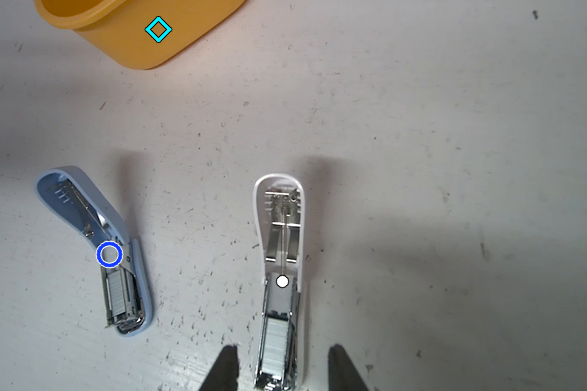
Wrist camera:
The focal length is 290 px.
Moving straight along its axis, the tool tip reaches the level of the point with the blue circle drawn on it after 94 mm.
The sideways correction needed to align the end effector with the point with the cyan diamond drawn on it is 86 mm left.
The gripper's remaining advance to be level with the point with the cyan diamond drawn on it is 172 mm.
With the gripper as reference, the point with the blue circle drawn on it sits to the left.
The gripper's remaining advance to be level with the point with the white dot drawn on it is 57 mm.
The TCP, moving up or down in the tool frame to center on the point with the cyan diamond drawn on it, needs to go 95 mm up.
